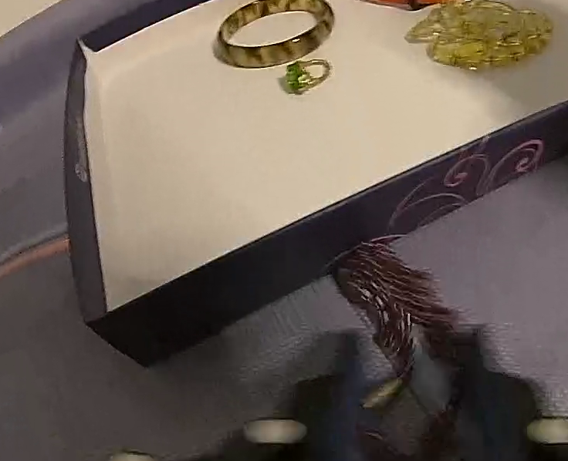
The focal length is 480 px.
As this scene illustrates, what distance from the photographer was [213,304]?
0.133m

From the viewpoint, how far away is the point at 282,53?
0.699ft

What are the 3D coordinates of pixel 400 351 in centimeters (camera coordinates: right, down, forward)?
(3.2, 3.4, 12.5)

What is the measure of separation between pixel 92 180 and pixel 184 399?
0.092 m

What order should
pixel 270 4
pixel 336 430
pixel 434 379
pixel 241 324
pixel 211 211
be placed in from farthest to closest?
pixel 270 4 → pixel 211 211 → pixel 241 324 → pixel 434 379 → pixel 336 430

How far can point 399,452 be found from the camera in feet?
0.359

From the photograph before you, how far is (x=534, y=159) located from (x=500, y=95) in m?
0.045

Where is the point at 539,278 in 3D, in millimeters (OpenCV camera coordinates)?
(76, 15, 127)

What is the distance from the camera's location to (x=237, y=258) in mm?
123

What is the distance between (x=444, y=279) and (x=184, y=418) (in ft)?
0.292

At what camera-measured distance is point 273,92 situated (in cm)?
20.5

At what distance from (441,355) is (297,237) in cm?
5.1

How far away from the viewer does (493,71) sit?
186 mm

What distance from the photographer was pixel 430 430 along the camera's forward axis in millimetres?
111

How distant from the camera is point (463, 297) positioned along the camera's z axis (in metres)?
0.131

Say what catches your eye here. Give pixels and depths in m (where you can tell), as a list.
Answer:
- purple beaded bracelet [402, 311]
- mottled bangle [275, 30]
- green ring [305, 74]
- yellow bead bracelet [483, 34]
- dark tray [447, 180]: 0.133 m

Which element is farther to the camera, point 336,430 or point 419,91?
point 419,91

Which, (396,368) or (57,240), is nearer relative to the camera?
(396,368)
